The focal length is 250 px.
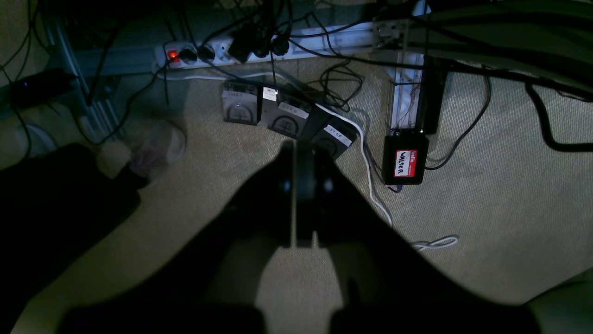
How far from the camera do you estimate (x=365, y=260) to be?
6.6cm

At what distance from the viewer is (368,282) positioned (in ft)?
0.213

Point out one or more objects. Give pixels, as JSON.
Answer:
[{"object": "power strip", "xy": [224, 51]}, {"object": "red-and-white name label", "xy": [404, 159]}]
